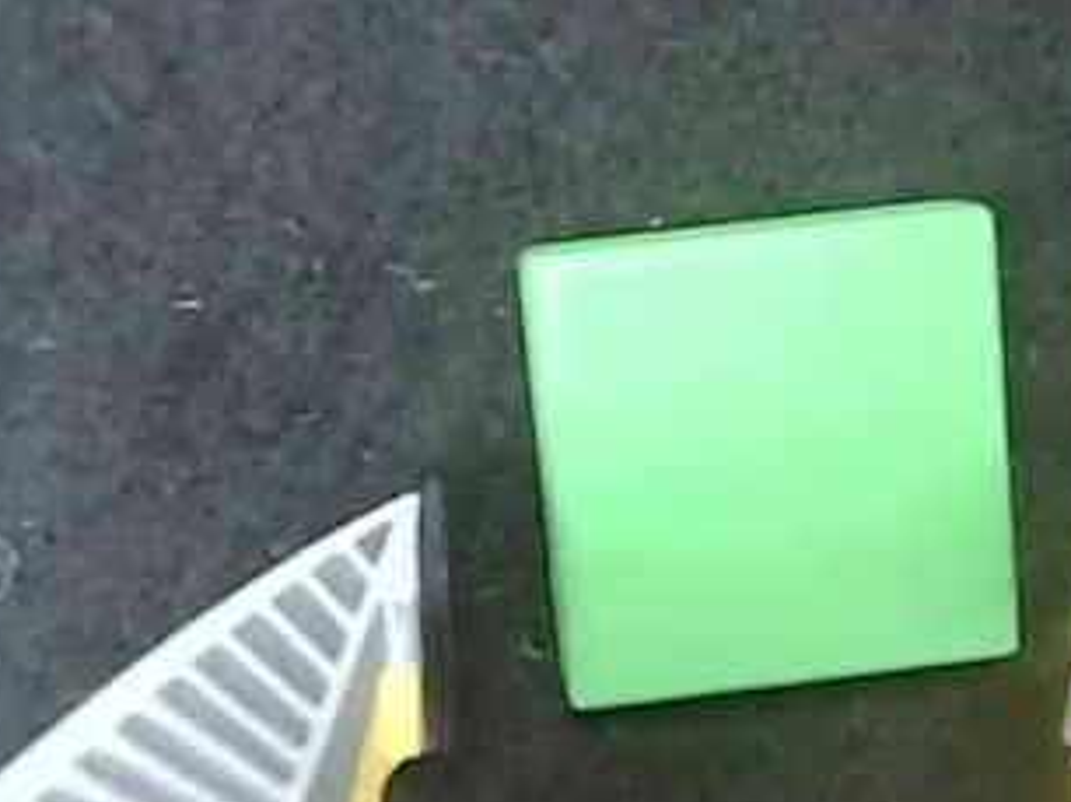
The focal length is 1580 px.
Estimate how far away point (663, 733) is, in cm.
13.9
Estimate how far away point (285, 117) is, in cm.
13.1
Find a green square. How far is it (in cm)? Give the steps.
Location: (761, 439)
Opposite edges: (539, 479), (1005, 430)
Span in pixels = sqrt((1005 - 539)**2 + (479 - 430)**2) = 469 px
True span ~ 3.8 cm
Depth = focal length * true span / span in pixels = 1580 * 3.8 / 469 = 12.8 cm
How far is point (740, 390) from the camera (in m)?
0.13
